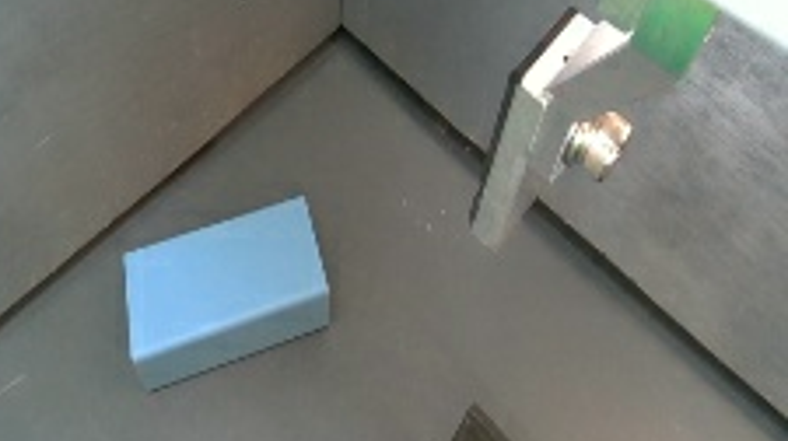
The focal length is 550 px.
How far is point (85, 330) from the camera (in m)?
0.30
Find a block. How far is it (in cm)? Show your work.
Position in the image: (243, 285)
Edges: (130, 324), (320, 261)
Apparent size = sqrt((320 - 130)**2 + (324 - 261)**2) = 200 px
Physical size ~ 9.8 cm
Depth = focal length * physical size / apparent size = 550 * 9.8 / 200 = 26.9 cm
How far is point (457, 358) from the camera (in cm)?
29.9
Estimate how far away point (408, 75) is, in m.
0.38
